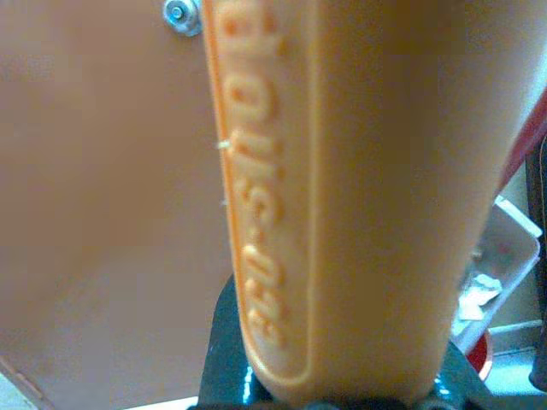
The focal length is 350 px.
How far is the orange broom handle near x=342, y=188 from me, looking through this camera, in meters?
Close to 0.049 m.

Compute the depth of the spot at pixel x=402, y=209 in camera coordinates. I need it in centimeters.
The depth is 5.0 cm.

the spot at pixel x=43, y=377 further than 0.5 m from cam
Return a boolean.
True

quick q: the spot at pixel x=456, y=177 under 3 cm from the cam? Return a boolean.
False

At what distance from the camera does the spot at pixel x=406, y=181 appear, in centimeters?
4.8 cm.

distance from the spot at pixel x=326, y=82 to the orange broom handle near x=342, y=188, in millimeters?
Around 15 mm, point to point.

